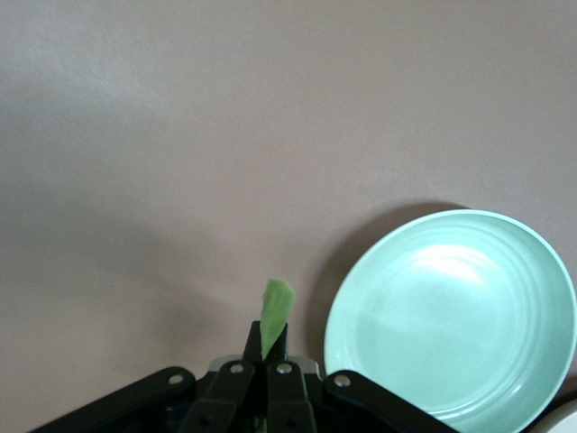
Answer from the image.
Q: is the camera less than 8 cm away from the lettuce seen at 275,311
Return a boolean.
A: false
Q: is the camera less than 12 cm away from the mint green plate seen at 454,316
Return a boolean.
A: false
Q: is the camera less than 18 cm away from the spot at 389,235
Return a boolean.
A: false
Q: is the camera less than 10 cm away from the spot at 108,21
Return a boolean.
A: false
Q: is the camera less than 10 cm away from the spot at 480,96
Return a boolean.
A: false
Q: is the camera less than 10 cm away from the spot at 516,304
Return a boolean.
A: false
